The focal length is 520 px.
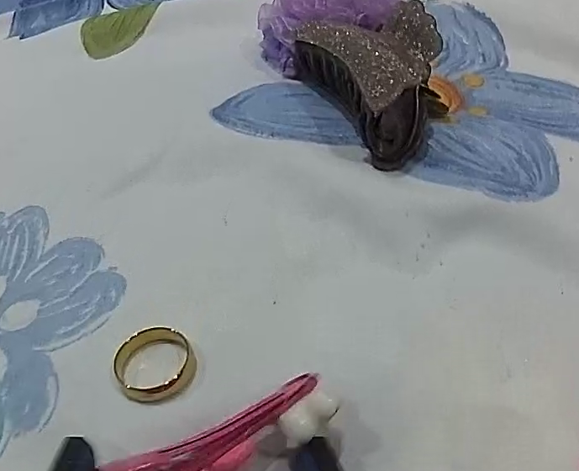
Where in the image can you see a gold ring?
[155, 362]

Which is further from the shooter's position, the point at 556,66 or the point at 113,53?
the point at 113,53

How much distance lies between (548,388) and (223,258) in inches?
4.16

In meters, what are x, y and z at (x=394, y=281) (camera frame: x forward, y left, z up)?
(0.152, -0.031, -0.013)

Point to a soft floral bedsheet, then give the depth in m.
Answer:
[432, 288], 0.148 m

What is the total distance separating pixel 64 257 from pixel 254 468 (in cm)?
10.7

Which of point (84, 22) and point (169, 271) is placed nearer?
point (169, 271)

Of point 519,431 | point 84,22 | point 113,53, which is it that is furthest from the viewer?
point 84,22

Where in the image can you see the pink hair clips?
[205, 446]

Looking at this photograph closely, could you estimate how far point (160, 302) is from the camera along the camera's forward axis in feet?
0.512

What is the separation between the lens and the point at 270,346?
0.141 metres

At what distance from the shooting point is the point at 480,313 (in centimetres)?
14.1

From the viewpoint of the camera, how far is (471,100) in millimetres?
218

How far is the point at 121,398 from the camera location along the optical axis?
13.3 centimetres

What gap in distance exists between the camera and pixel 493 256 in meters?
0.154

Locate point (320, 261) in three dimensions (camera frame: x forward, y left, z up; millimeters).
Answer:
(160, -10, -8)

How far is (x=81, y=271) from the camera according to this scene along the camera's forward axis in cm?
16.9

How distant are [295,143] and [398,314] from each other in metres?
0.083

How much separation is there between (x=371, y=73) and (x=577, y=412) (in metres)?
0.132

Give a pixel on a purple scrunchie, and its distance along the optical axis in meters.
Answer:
[313, 0], 0.248 meters

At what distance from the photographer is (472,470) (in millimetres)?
107
